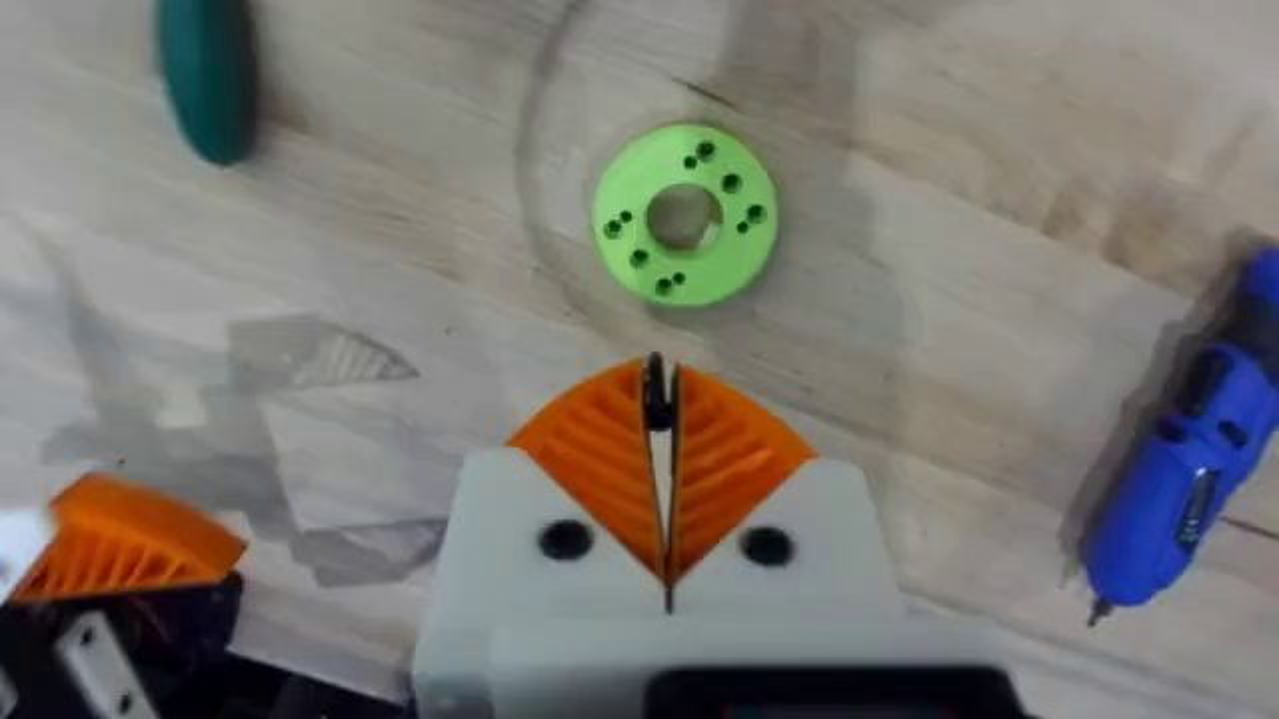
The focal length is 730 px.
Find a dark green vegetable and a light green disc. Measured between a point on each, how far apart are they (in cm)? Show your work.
Dark green vegetable: pixel (206, 96), depth ~ 32.9 cm
Light green disc: pixel (686, 152), depth ~ 33.9 cm
Gap in the image plane ~ 21.8 cm
Depth gap = 33.9 - 32.9 = 1.0 cm
Distance = sqrt(gap in the image plane**2 + depth gap**2) = sqrt(21.8**2 + 1.0**2) = 21.8 cm
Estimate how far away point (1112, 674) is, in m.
0.48
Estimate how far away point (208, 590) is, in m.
0.47
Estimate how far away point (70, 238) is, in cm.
38.7
